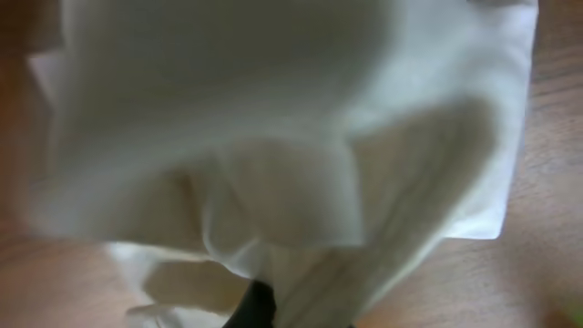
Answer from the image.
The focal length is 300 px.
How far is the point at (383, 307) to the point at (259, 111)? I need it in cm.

It's about 19.8 cm.

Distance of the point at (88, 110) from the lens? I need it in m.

It's 0.182 m away.

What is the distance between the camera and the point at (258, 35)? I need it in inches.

It's about 6.6 in away.

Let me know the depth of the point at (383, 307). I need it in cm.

25.4 cm, roughly.

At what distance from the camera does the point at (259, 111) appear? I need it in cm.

Maybe 18.4 cm.

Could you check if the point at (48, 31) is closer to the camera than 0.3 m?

yes

